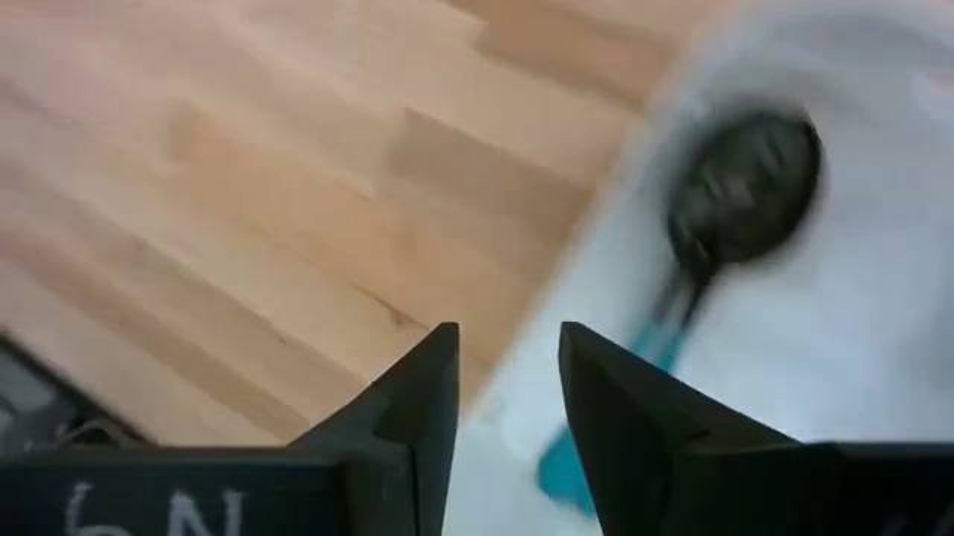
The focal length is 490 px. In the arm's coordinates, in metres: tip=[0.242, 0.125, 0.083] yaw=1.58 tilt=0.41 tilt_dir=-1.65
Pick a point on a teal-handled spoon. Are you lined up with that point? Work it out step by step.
Teal-handled spoon: pixel (701, 253)
Going straight down, the gripper lands at: (593, 243)
Offset right in the image ≈ 0.038 m
Offset up in the image ≈ 0.001 m
Image right, in the arm's axes = (cos(yaw), sin(yaw)) = (cos(1.58), sin(1.58)) = (-0.009, 1.000)
Image up, in the arm's axes = (-sin(yaw), cos(yaw)) = (-1.000, -0.009)
Move = offset right · image right + offset up · image up = 0.038 · (-0.009, 1.000) + 0.001 · (-1.000, -0.009) = (-0.001, 0.038) m
Target = tip + move = (0.242, 0.125) + (-0.001, 0.038) = (0.241, 0.163) m
Distance to move = √((-0.001)² + 0.038²) = 0.038 m
Lined up (within 0.02 m)? 0.038 ≥ 0.02, so no
